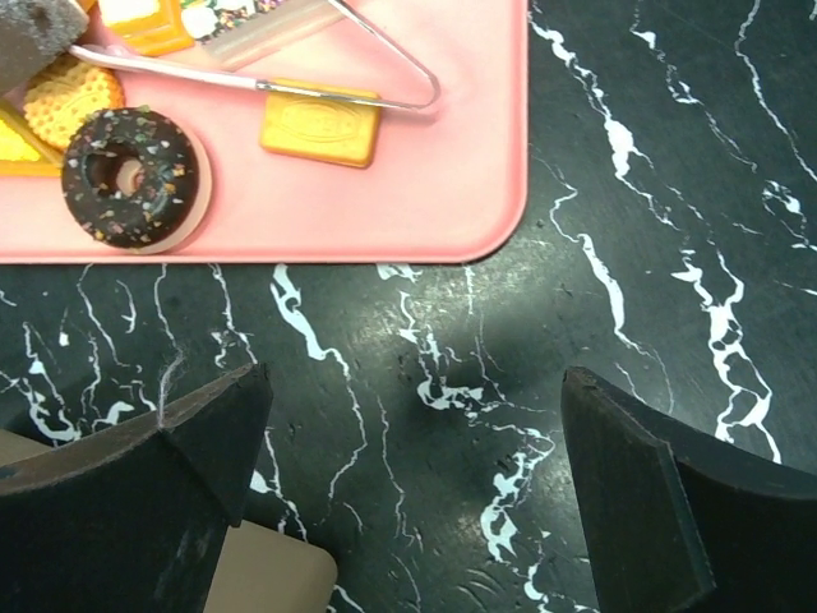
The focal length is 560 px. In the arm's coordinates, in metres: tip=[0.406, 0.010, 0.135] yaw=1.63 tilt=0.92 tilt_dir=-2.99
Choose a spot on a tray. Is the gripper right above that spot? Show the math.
Tray: pixel (421, 210)
Going straight down, the gripper lands at: (449, 359)
Offset right in the picture: about -0.013 m
Offset up in the picture: about 0.073 m
Picture right, in the arm's axes = (cos(yaw), sin(yaw)) = (cos(1.63), sin(1.63)) = (-0.059, 0.998)
Picture up, in the arm's axes = (-sin(yaw), cos(yaw)) = (-0.998, -0.059)
Move = offset right * picture right + offset up * picture up = -0.013 * (-0.059, 0.998) + 0.073 * (-0.998, -0.059) = (-0.072, -0.017) m
Target = tip + move = (0.406, 0.010) + (-0.072, -0.017) = (0.334, -0.007) m
Length of the move = sqrt((-0.072)^2 + (-0.017)^2) = 0.074 m
Lined up (within 0.02 m)? 0.074 >= 0.02, so no
